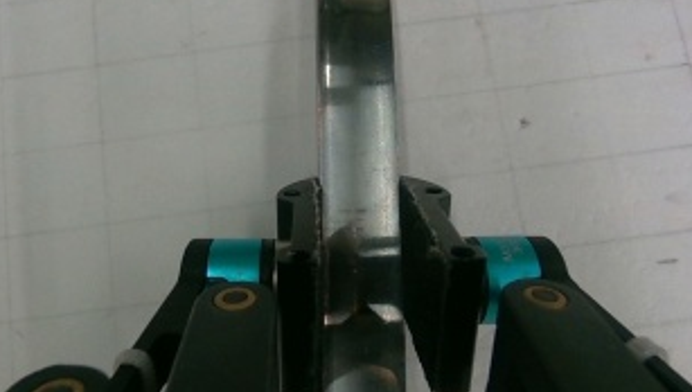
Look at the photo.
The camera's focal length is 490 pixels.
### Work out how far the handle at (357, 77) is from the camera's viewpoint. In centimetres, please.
about 9.4 centimetres

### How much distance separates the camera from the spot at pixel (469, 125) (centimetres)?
about 12.0 centimetres

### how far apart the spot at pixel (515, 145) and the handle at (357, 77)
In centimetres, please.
about 4.7 centimetres

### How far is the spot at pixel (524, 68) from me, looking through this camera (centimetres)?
about 12.3 centimetres

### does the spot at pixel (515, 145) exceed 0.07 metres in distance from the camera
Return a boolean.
true

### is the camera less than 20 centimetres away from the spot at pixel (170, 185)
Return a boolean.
true

